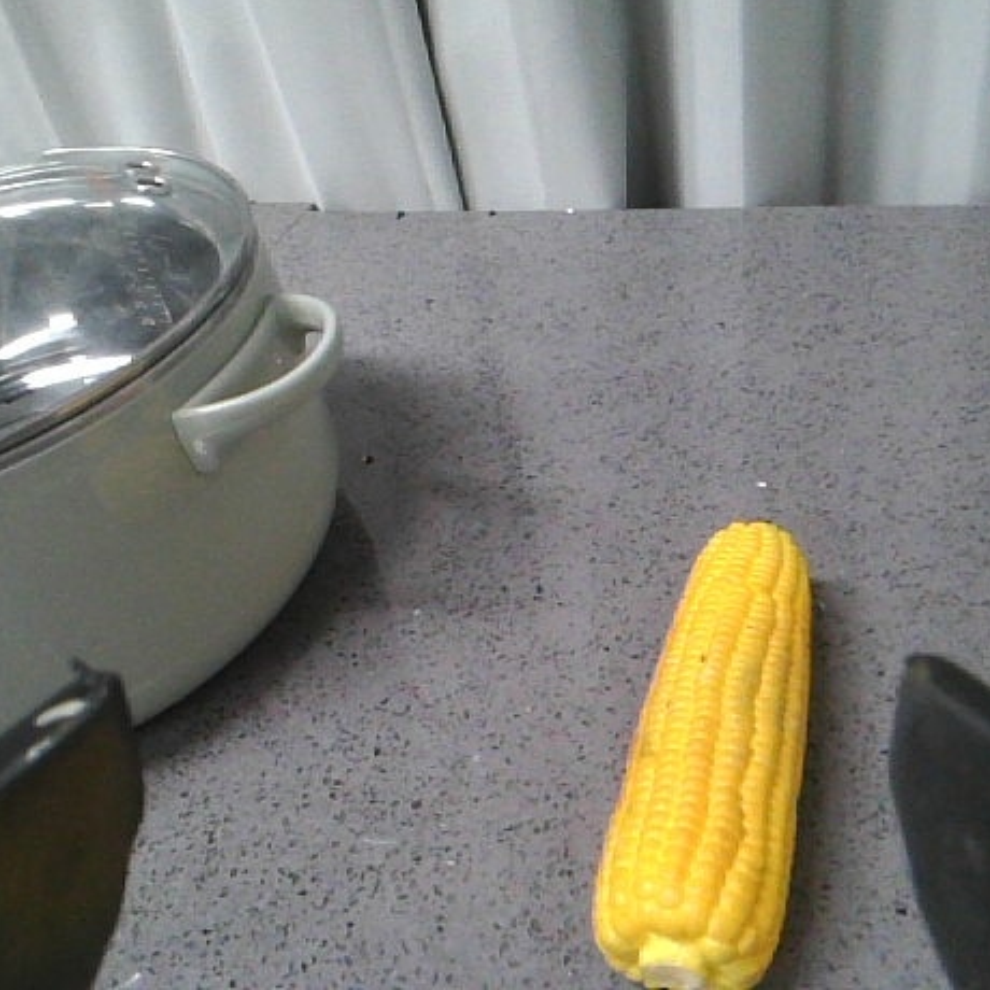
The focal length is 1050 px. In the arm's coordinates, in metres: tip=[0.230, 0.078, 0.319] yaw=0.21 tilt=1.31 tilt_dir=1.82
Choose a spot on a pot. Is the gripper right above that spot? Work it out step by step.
Pot: pixel (76, 446)
Spot straight below the gripper: below the picture
Gap right in the picture ≈ -0.136 m
Gap up in the picture ≈ 0.178 m
Picture right, in the arm's axes = (cos(yaw), sin(yaw)) = (cos(0.21), sin(0.21)) = (0.978, 0.208)
Picture up, in the arm's axes = (-sin(yaw), cos(yaw)) = (-0.208, 0.978)
Move = gap right × picture right + gap up × picture up = -0.136 × (0.978, 0.208) + 0.178 × (-0.208, 0.978) = (-0.170, 0.146) m
Goal = tip + move = (0.230, 0.078) + (-0.170, 0.146) = (0.060, 0.224) m
Distance to move = √((-0.170)² + 0.146²) = 0.224 m
Lined up (within 0.02 m)? 0.224 ≥ 0.02, so no
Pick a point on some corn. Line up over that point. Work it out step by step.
Corn: pixel (694, 881)
Spot straight below the gripper: below the picture
Gap right in the picture ≈ 0.021 m
Gap up in the picture ≈ 0.071 m
Picture right, in the arm's axes = (cos(yaw), sin(yaw)) = (cos(0.21), sin(0.21)) = (0.978, 0.208)
Picture up, in the arm's axes = (-sin(yaw), cos(yaw)) = (-0.208, 0.978)
Move = gap right × picture right + gap up × picture up = 0.021 × (0.978, 0.208) + 0.071 × (-0.208, 0.978) = (0.006, 0.074) m
Goal = tip + move = (0.230, 0.078) + (0.006, 0.074) = (0.236, 0.152) m
Distance to move = √(0.006² + 0.074²) = 0.074 m
Lined up already (within 0.02 m)? 0.074 ≥ 0.02, so no
